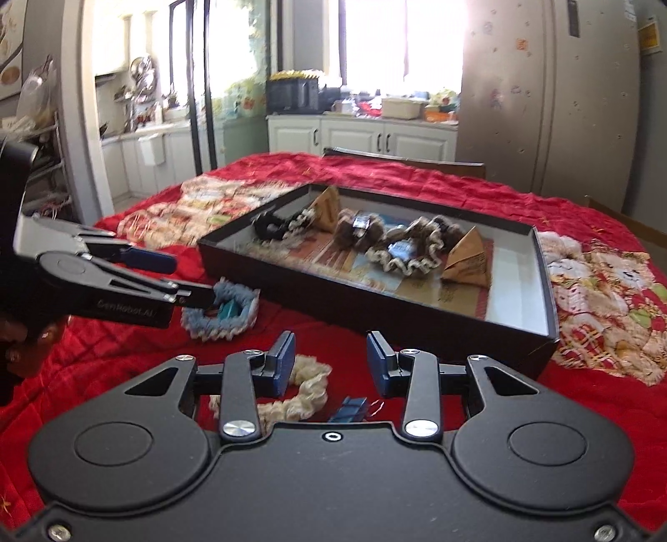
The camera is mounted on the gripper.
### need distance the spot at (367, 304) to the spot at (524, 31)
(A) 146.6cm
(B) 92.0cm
(A) 146.6cm

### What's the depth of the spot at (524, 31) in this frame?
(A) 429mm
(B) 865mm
(B) 865mm

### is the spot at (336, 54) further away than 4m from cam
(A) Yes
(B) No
(B) No

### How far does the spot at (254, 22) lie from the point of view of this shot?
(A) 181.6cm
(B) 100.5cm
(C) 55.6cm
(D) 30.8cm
(A) 181.6cm

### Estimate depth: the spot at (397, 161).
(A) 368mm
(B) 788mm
(B) 788mm

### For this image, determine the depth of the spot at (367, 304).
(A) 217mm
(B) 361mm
(A) 217mm

